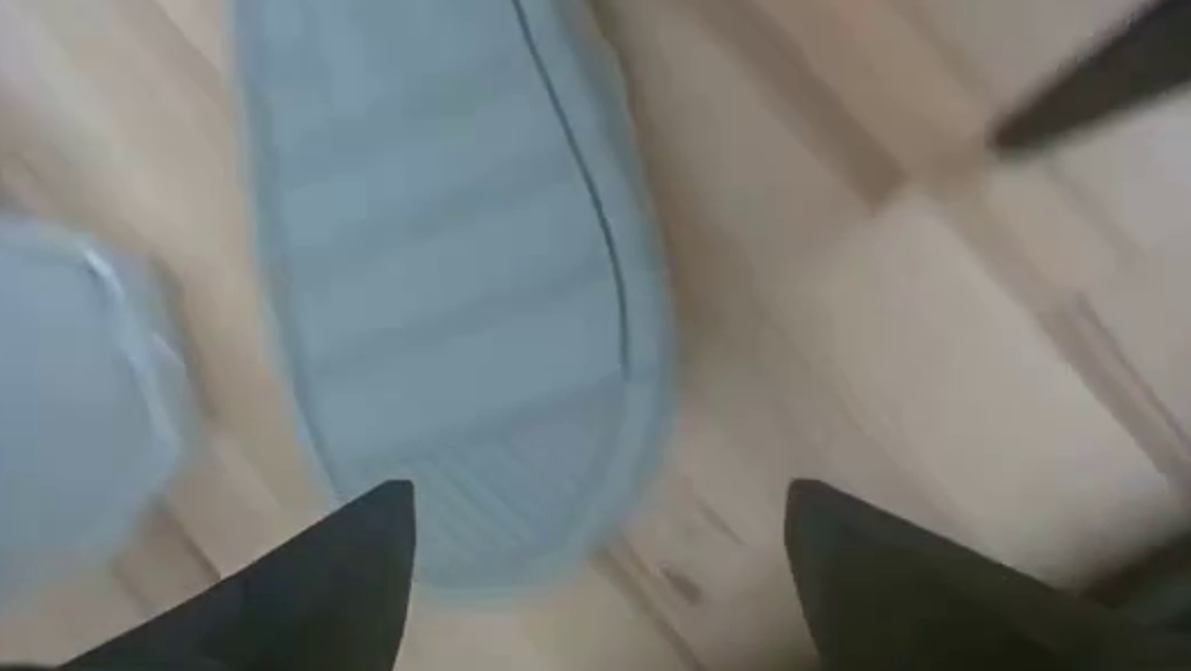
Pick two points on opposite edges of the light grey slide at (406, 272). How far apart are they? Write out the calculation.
Actual size ~ 10.0 cm
Edges: (269, 290), (657, 240)
Apparent size = sqrt((657 - 269)**2 + (290 - 240)**2) = 391 px
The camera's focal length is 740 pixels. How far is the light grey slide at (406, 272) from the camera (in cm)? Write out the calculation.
Distance = focal length * actual size / apparent size = 740 * 10.0 / 391 = 18.9 cm
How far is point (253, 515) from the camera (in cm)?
27.8
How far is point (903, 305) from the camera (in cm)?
20.0
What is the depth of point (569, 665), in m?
0.25
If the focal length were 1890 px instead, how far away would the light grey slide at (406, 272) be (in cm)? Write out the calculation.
Distance = focal length * actual size / apparent size = 1890 * 10.0 / 391 = 48.3 cm
